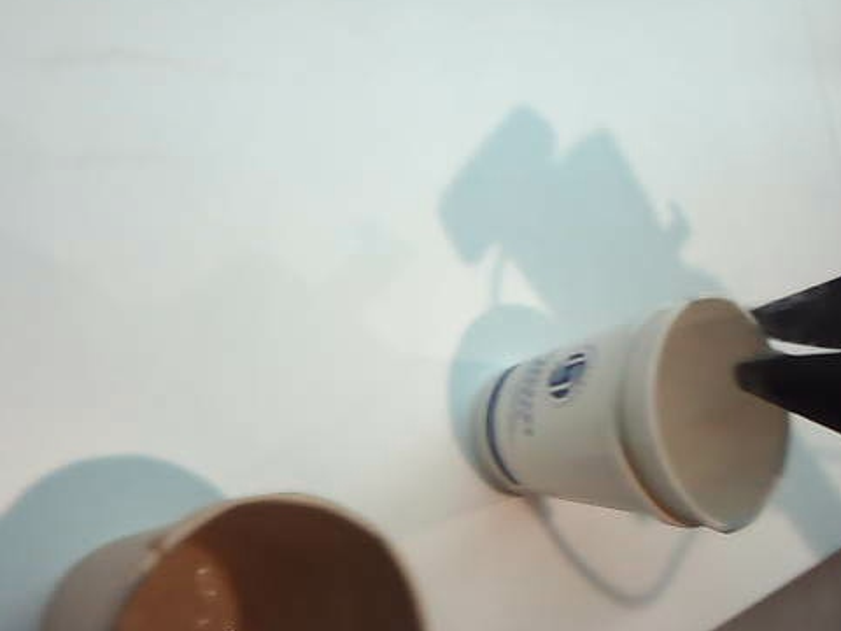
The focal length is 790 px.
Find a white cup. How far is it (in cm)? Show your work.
Location: (633, 419)
Endpoints: (602, 334), (659, 518)
Size in the image = sqrt((659 - 602)^2 + (518 - 334)^2) = 193 px
Real size: about 6.3 cm
Depth = focal length * real size / size in the image = 790 * 6.3 / 193 = 25.8 cm
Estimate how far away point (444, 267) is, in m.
0.314
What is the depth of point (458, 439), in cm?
30.9
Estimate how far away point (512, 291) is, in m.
0.336
